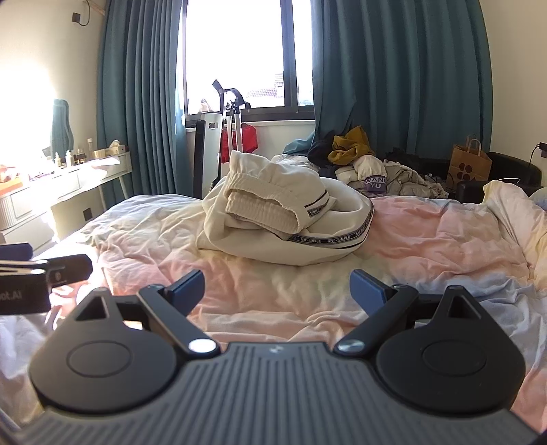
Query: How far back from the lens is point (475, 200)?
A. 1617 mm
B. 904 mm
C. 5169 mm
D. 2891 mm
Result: B. 904 mm
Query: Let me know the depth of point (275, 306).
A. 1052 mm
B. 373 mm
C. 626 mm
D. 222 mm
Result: B. 373 mm
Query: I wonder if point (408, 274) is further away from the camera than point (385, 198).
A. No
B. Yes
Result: A. No
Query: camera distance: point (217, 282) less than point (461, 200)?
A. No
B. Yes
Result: B. Yes
